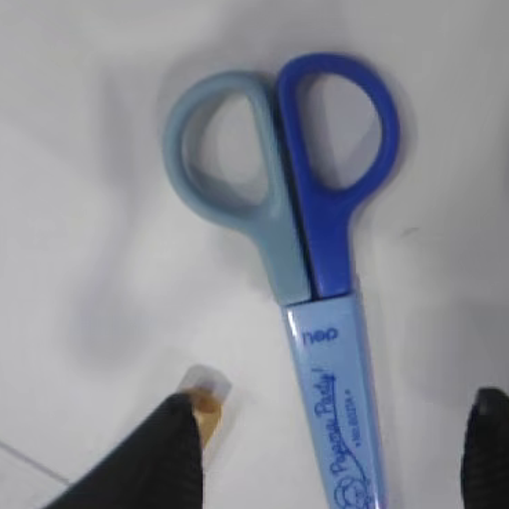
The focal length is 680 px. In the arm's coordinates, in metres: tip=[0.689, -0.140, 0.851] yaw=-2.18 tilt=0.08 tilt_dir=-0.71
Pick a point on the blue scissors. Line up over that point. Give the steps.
Blue scissors: pixel (298, 228)
Going straight down, the gripper lands at: (326, 317)
Error right in the picture ≈ -0.006 m
Error up in the picture ≈ 0.020 m
Picture right, in the arm's axes = (cos(yaw), sin(yaw)) = (cos(-2.18), sin(-2.18)) = (-0.572, -0.820)
Picture up, in the arm's axes = (-sin(yaw), cos(yaw)) = (0.820, -0.572)
Move = error right × picture right + error up × picture up = -0.006 × (-0.572, -0.820) + 0.020 × (0.820, -0.572) = (0.020, -0.007) m
Goal = tip + move = (0.689, -0.140) + (0.020, -0.007) = (0.709, -0.147) m
Length of the move = √(0.020² + (-0.007)²) = 0.021 m
Lined up before moving (within 0.02 m)? 0.021 ≥ 0.02, so no
